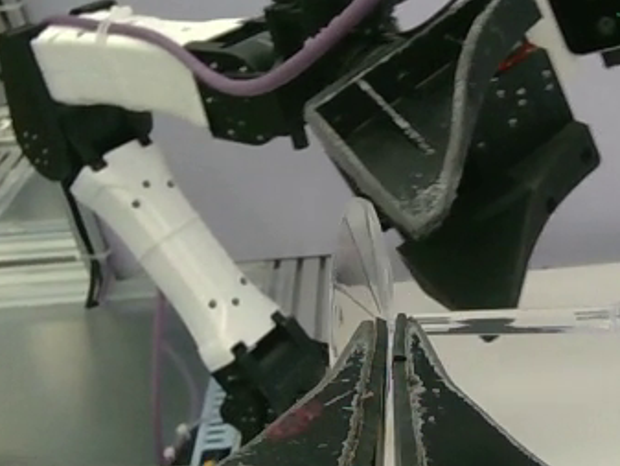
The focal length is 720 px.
Tell me the distance from the viewpoint to point (x=175, y=157).
A: 1301 millimeters
B: 895 millimeters
=> B: 895 millimeters
checking depth order, point (x=72, y=437) or point (x=17, y=177) nearer the camera?
A: point (x=17, y=177)
B: point (x=72, y=437)
=> B: point (x=72, y=437)
How far does point (x=549, y=295) lie from the point of view of this shot?
A: 587 millimeters
B: 829 millimeters
=> B: 829 millimeters
How far does point (x=477, y=415) lie from the point of view of this shot?
A: 45 millimeters
B: 92 millimeters
=> B: 92 millimeters
Which of point (x=343, y=442) and point (x=584, y=170) is the camera farther from?
A: point (x=343, y=442)
B: point (x=584, y=170)
=> B: point (x=584, y=170)
Find the distance between point (x=72, y=437) and point (x=343, y=442).
A: 740 millimeters
B: 374 millimeters
=> A: 740 millimeters
